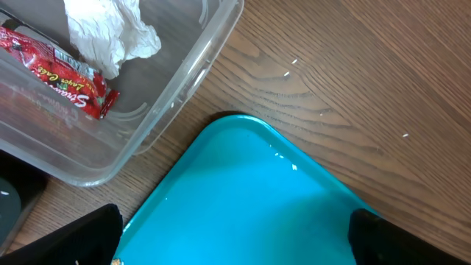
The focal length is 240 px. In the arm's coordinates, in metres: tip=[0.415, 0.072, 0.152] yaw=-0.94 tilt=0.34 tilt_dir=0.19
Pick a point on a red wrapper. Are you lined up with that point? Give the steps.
Red wrapper: at (56, 70)
Where the gripper would land: (212, 144)
Error right in the picture ≈ -0.126 m
Error up in the picture ≈ 0.068 m
Picture right, in the arm's axes = (cos(yaw), sin(yaw)) = (cos(-0.94), sin(-0.94)) = (0.590, -0.808)
Picture up, in the arm's axes = (-sin(yaw), cos(yaw)) = (0.808, 0.590)
Move = error right * picture right + error up * picture up = -0.126 * (0.590, -0.808) + 0.068 * (0.808, 0.590) = (-0.019, 0.142) m
Goal = tip + move = (0.415, 0.072) + (-0.019, 0.142) = (0.396, 0.214) m
Distance to move = sqrt((-0.019)^2 + 0.142^2) = 0.143 m
Lined up (within 0.02 m)? 0.143 >= 0.02, so no
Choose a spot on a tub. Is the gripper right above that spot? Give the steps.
Tub: at (176, 87)
Where the gripper would land: (212, 144)
Error right in the picture ≈ -0.026 m
Error up in the picture ≈ 0.052 m
Picture right, in the arm's axes = (cos(yaw), sin(yaw)) = (cos(-0.94), sin(-0.94)) = (0.590, -0.808)
Picture up, in the arm's axes = (-sin(yaw), cos(yaw)) = (0.808, 0.590)
Move = error right * picture right + error up * picture up = -0.026 * (0.590, -0.808) + 0.052 * (0.808, 0.590) = (0.027, 0.052) m
Goal = tip + move = (0.415, 0.072) + (0.027, 0.052) = (0.442, 0.124) m
Distance to move = sqrt(0.027^2 + 0.052^2) = 0.059 m
Lined up (within 0.02 m)? 0.059 >= 0.02, so no
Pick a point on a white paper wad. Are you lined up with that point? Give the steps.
White paper wad: at (110, 33)
Where the gripper would land: (212, 144)
Error right in the picture ≈ -0.078 m
Error up in the picture ≈ 0.094 m
Picture right, in the arm's axes = (cos(yaw), sin(yaw)) = (cos(-0.94), sin(-0.94)) = (0.590, -0.808)
Picture up, in the arm's axes = (-sin(yaw), cos(yaw)) = (0.808, 0.590)
Move = error right * picture right + error up * picture up = -0.078 * (0.590, -0.808) + 0.094 * (0.808, 0.590) = (0.030, 0.118) m
Goal = tip + move = (0.415, 0.072) + (0.030, 0.118) = (0.445, 0.190) m
Distance to move = sqrt(0.030^2 + 0.118^2) = 0.122 m
Lined up (within 0.02 m)? 0.122 >= 0.02, so no
